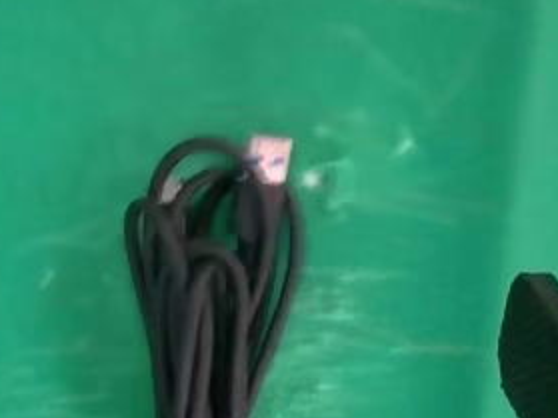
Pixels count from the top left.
* **Distance (the surface at (213,233), the surface at (37,413)):** 7.9 centimeters.
* **the surface at (217,187) observed depth:** 25.5 centimeters.
* **the surface at (217,187) to the surface at (415,289) dist:** 6.4 centimeters.
* **camera-to-surface at (213,233) distance:** 25.5 centimeters.
* **depth at the surface at (37,413):** 26.0 centimeters.
* **Euclidean distance the surface at (339,167) to the surface at (207,325):** 5.9 centimeters.
* **depth reading for the surface at (397,323):** 26.0 centimeters.
